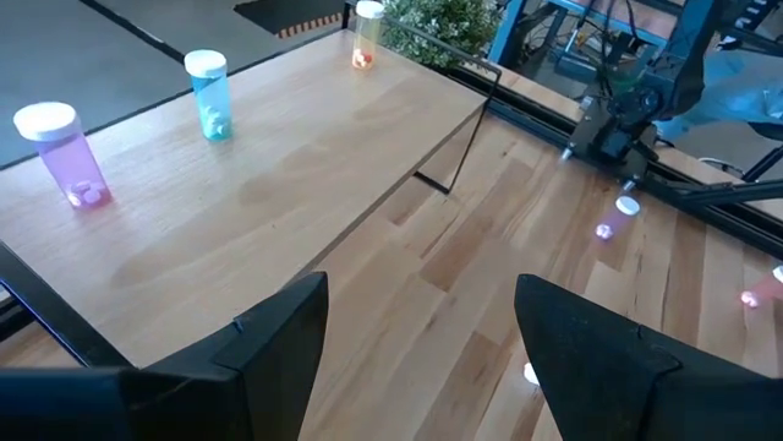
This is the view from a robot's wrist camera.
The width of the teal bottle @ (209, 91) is 2.5 cm.
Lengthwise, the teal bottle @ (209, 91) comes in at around 6.6 cm.
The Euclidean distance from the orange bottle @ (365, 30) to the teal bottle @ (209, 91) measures 18.5 cm.
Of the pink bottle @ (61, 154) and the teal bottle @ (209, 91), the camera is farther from the teal bottle.
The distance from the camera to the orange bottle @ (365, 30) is 39.9 cm.
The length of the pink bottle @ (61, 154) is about 6.5 cm.
